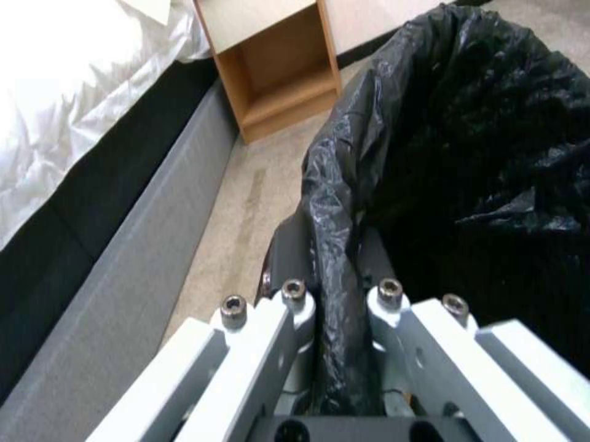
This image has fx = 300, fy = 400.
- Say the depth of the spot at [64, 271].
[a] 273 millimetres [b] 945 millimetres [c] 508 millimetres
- [c]
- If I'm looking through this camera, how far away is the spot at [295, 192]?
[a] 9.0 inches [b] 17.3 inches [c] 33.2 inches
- [c]
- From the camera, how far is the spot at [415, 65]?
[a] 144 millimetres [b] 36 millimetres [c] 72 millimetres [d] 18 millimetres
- [a]
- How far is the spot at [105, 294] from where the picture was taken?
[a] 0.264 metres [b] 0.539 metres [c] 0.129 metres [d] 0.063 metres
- [b]
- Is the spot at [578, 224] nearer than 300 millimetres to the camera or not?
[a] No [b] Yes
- [b]
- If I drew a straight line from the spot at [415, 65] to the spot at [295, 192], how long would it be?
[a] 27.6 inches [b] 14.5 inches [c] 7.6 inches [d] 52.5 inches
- [a]
